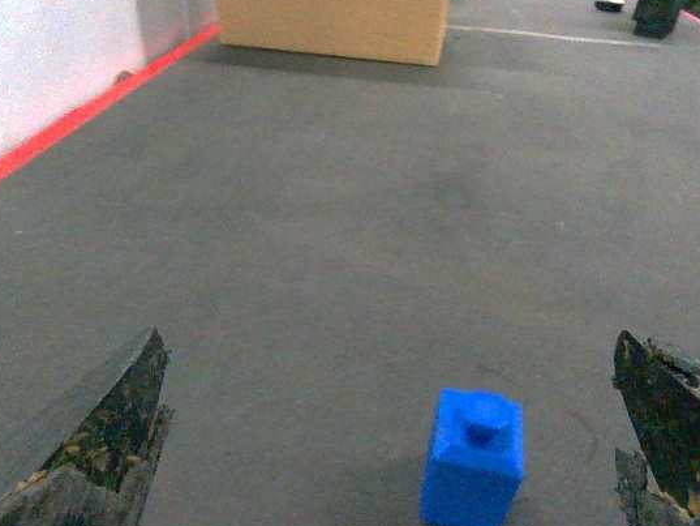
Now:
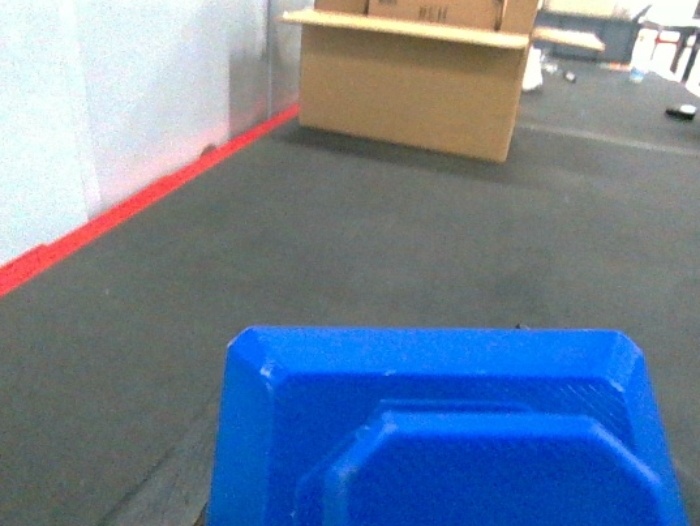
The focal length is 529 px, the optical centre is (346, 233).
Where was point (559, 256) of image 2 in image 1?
[494, 151]
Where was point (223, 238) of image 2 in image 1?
[144, 165]
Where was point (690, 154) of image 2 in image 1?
[618, 44]
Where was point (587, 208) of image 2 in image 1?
[520, 103]
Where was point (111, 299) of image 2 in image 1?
[24, 239]
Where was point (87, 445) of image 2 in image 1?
[10, 386]
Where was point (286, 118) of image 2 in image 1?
[206, 37]
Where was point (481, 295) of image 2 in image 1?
[418, 195]
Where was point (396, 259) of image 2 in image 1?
[330, 168]
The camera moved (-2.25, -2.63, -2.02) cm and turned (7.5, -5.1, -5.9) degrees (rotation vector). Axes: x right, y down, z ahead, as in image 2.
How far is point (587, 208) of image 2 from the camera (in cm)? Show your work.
Match in image 1: (520, 103)
Lens distortion: small
Corrected for the turn = (520, 103) rotated by (-7.5, 5.1, 5.9) degrees = (579, 192)
Parallax in y = 192 − 208 = -16 px
Pixels from centre = 192 − 233 = -41 px
Depth = (focal length × move down − pixels from centre × move ahead) / parallax = (529 × (-2.63) − (-41) × (-2.02)) / (-16) = (-1391.27 − 82.82) / (-16) = -1474.09 / (-16) = 92.1 cm
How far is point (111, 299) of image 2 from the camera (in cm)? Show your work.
Match in image 1: (24, 239)
Lens distortion: small
Corrected for the turn = (24, 239) rotated by (-7.5, 5.1, 5.9) degrees = (81, 277)
Parallax in x = 81 − 111 = -30 px
Pixels from centre = 81 − 346 = -265 px
Depth = (focal length × move right − pixels from centre × move ahead) / parallax = (529 × (-2.25) − (-265) × (-2.02)) / (-30) = (-1190.25 − 535.3) / (-30) = -1725.55 / (-30) = 57.5 cm
